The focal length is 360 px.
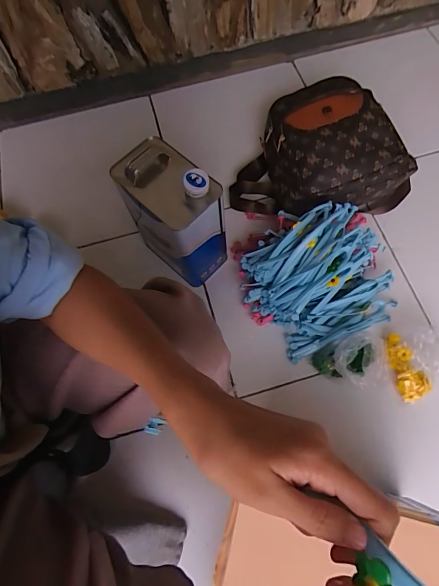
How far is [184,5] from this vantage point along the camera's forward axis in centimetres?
74.3

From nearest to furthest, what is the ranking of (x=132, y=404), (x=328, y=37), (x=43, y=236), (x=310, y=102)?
(x=43, y=236) → (x=132, y=404) → (x=310, y=102) → (x=328, y=37)

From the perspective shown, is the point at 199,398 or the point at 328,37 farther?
the point at 328,37

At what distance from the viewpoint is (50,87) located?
80.9 cm

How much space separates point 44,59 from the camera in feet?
2.443

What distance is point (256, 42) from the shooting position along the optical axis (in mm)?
856

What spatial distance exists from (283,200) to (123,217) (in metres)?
0.493

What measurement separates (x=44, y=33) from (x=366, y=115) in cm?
66.1

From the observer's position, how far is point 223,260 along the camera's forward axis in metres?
0.739

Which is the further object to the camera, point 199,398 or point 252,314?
point 252,314

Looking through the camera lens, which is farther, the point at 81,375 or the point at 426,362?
the point at 426,362

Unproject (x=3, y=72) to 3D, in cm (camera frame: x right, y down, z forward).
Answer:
(-46.5, -47.5, 76.2)

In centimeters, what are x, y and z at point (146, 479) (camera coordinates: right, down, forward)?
(-12.4, 31.5, 63.1)

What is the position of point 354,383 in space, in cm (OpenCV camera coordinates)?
(23.2, 15.4, 62.6)

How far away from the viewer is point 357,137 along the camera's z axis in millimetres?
659

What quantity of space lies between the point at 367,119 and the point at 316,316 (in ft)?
1.254

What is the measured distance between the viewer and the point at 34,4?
674 millimetres

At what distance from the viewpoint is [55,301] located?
12.31 inches

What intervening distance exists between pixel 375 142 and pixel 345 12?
0.453m

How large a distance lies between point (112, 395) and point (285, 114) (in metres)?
0.635

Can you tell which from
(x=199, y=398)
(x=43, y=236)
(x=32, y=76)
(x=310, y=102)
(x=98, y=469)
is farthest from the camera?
(x=32, y=76)

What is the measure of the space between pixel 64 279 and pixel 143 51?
727 millimetres

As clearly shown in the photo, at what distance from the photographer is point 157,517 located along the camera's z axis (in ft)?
1.946
